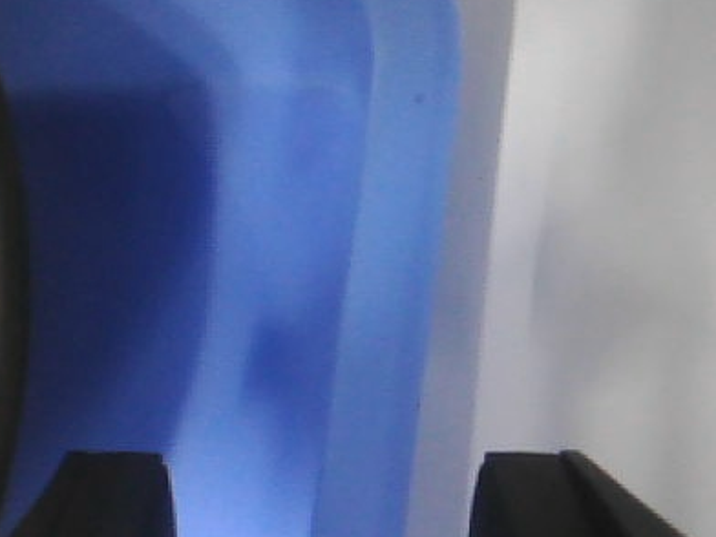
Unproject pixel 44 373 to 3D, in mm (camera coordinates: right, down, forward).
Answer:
(-64, 22, 183)

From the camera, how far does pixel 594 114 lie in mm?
174

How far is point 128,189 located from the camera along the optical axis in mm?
184

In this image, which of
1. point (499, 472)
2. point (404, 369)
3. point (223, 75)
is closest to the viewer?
point (499, 472)

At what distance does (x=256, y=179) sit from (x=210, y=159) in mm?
11

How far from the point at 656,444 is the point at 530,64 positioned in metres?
0.08

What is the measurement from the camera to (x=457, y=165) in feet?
0.56

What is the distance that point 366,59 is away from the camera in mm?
166

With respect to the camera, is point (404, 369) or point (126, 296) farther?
point (126, 296)

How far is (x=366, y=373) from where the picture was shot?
0.455 feet

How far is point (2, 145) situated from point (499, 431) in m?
0.10

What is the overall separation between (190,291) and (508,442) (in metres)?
0.07

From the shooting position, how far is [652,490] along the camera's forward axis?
0.514 ft

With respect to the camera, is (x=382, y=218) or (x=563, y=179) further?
(x=563, y=179)

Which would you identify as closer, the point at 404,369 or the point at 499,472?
the point at 499,472

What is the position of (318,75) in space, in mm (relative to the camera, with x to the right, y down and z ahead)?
(-8, -38, 177)

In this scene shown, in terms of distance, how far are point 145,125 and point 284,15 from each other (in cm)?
3.8

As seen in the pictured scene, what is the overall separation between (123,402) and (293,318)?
0.125ft

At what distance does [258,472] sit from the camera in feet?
0.54

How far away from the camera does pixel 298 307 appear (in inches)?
6.68

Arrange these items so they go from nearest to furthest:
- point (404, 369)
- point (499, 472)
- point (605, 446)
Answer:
point (499, 472) → point (404, 369) → point (605, 446)

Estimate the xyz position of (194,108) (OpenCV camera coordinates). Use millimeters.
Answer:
(-34, -33, 185)

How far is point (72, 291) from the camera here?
0.18 meters
